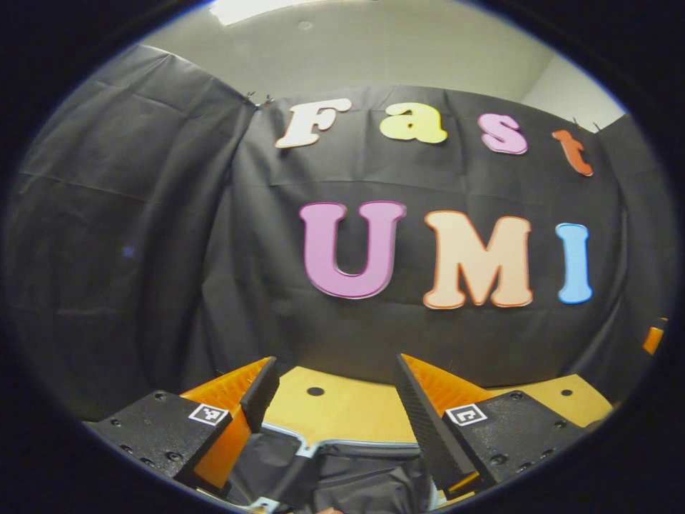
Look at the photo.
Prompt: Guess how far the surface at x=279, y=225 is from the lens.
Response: 0.779 m

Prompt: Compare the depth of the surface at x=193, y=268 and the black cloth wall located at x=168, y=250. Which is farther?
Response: The surface at x=193, y=268

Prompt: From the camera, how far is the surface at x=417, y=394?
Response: 0.088 m

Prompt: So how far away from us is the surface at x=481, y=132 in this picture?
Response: 0.614 m

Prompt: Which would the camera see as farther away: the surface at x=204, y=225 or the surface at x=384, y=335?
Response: The surface at x=204, y=225

